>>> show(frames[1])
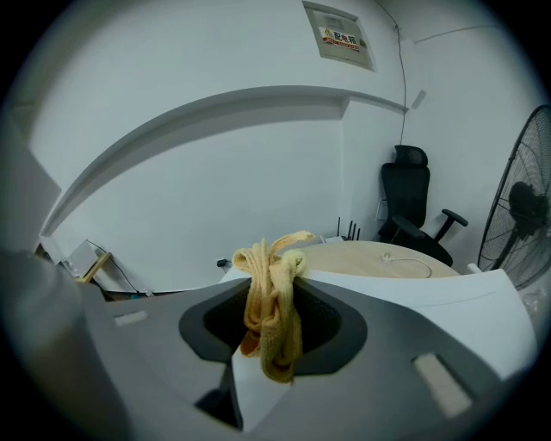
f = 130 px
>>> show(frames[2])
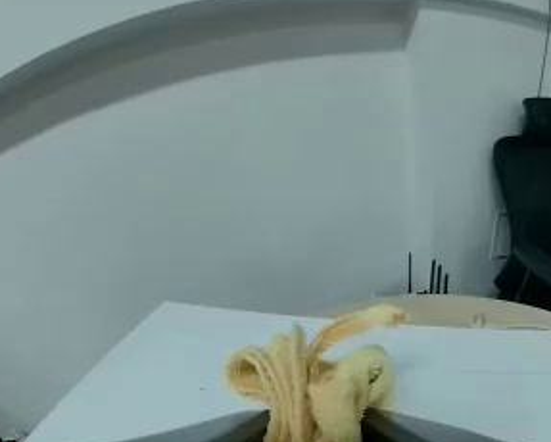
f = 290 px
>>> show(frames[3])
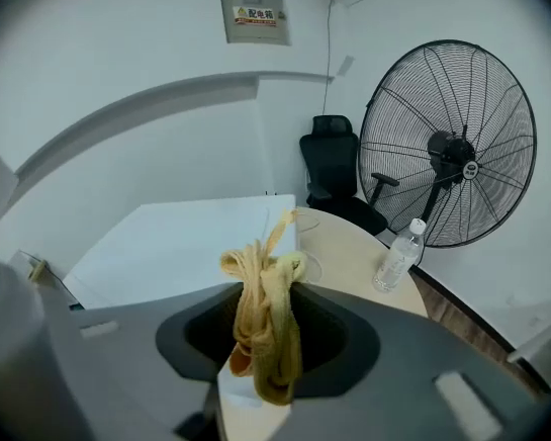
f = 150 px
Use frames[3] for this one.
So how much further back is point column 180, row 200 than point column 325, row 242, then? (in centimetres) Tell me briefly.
Estimated 48.8 cm.
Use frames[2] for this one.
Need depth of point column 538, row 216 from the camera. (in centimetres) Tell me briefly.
Maybe 82.1 cm.
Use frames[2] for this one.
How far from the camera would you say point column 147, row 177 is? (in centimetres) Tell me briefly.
Depth: 91.9 cm.
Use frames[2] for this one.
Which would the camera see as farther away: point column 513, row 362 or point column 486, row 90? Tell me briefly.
Point column 486, row 90 is more distant.
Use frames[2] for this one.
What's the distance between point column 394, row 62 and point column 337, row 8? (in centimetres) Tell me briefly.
Somewhere around 25.6 cm.
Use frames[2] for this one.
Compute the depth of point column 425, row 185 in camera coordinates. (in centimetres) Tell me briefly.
Point column 425, row 185 sits about 96.0 cm away.
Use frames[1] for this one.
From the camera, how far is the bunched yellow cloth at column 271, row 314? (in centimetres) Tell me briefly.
Around 8.9 cm.
